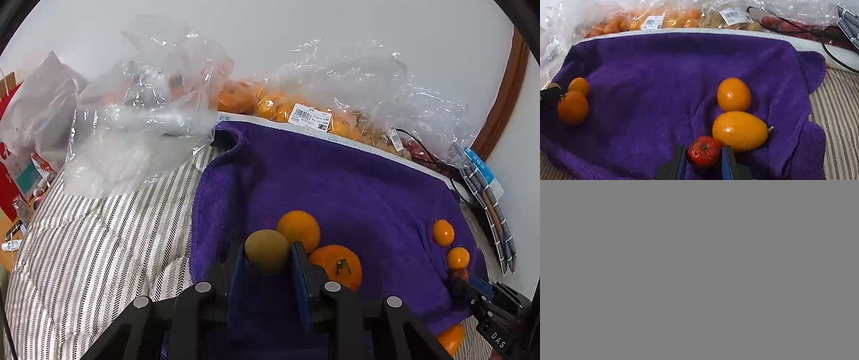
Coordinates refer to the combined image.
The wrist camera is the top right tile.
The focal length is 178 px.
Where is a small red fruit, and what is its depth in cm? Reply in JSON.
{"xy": [703, 152], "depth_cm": 11.2}
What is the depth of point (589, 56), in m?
0.25
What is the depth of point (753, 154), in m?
0.13
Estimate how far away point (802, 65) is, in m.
0.18
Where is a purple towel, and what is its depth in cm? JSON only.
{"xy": [657, 71], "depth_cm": 23.0}
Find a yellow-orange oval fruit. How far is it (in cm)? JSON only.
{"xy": [738, 130], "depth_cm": 12.3}
